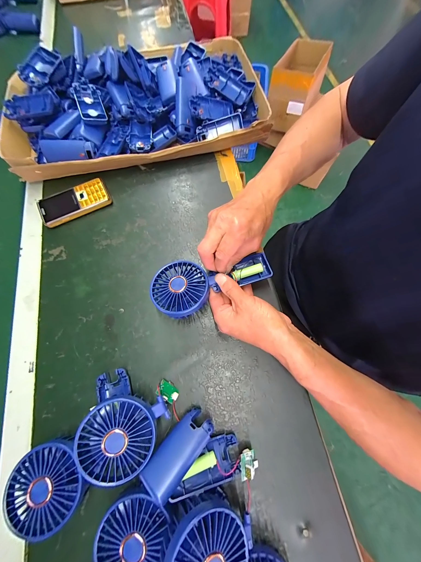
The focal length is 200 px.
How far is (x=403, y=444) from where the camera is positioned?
0.718ft

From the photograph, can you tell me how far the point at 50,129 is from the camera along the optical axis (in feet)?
1.297

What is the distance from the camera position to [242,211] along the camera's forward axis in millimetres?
266

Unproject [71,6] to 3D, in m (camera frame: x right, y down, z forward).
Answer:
(-0.453, -0.890, 0.662)

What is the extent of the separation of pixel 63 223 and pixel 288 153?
16.44 inches

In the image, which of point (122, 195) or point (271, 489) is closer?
point (271, 489)

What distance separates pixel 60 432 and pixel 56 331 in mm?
145

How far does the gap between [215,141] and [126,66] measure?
0.242 meters

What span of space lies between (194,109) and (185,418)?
549 millimetres

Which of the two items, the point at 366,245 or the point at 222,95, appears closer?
the point at 366,245

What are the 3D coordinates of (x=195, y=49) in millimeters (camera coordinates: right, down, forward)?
(-34, -517, 455)

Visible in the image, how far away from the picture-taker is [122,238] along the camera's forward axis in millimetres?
378

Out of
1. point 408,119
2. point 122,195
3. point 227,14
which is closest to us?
point 408,119

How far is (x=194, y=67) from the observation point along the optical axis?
428mm

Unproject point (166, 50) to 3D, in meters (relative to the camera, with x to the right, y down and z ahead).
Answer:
(-0.107, -0.561, 0.496)

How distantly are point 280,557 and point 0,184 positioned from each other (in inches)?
44.39

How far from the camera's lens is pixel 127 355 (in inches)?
12.61

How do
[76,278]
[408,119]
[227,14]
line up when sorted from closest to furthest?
[408,119]
[76,278]
[227,14]

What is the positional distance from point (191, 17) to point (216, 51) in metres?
1.527

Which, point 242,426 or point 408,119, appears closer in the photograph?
point 408,119

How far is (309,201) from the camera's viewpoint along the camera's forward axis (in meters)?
0.476

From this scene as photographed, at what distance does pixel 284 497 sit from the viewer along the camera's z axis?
0.863 ft

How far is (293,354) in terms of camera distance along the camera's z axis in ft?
0.780
